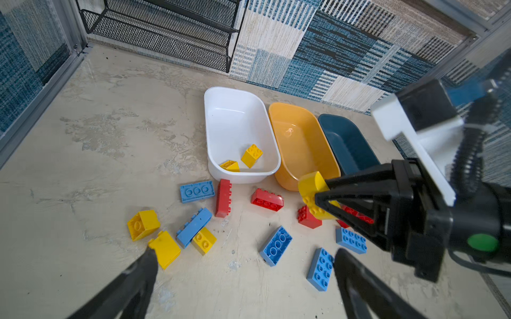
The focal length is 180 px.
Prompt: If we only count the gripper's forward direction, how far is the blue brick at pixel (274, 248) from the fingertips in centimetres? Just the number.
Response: 16.0

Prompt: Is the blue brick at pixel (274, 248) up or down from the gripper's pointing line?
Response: down

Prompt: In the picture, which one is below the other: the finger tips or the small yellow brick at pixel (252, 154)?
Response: the finger tips

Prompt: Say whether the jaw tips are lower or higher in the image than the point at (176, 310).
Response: higher

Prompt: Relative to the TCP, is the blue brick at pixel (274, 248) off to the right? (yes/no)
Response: yes

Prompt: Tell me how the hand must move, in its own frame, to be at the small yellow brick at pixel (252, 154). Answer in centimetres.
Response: right: 1.2, down: 9.7, forward: 30.7

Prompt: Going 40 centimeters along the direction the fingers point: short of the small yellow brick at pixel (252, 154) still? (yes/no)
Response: no

